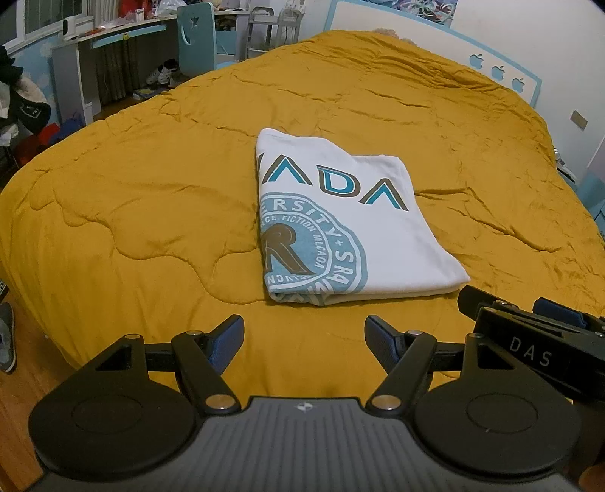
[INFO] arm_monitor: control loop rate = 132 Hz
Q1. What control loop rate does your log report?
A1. The log reports a control loop rate of 132 Hz.

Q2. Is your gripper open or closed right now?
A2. My gripper is open, with a clear gap between its fingers.

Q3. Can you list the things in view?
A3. I can see a bed with a quilt, a folded garment with printed lettering, a desk, a chair, a headboard and my gripper.

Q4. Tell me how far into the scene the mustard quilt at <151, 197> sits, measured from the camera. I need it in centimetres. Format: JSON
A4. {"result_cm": 30.4}

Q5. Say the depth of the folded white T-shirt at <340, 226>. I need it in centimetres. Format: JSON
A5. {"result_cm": 33.0}

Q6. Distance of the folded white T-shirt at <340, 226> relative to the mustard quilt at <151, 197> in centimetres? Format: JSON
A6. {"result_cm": 23.4}

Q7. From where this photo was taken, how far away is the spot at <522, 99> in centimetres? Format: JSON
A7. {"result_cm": 130.4}

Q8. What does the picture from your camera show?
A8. It shows a bedroom where a folded white garment with printed lettering lies on a mustard-yellow quilt in front of my gripper, with a desk and a chair in the background.

